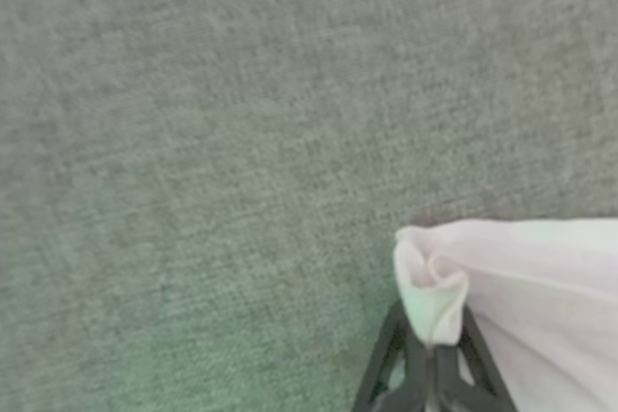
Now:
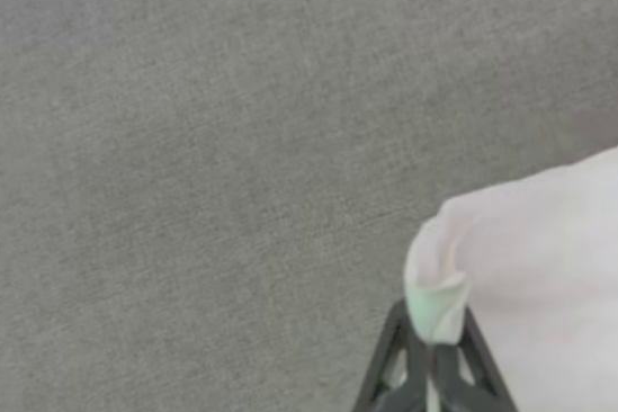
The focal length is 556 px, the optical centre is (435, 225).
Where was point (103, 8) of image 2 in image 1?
out of view
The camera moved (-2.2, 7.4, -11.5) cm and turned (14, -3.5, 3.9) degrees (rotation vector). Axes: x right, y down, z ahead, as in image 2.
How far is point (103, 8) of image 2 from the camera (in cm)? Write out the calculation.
Match in image 1: out of view, so can't triangulate
Estimated depth ~ 23.2 cm
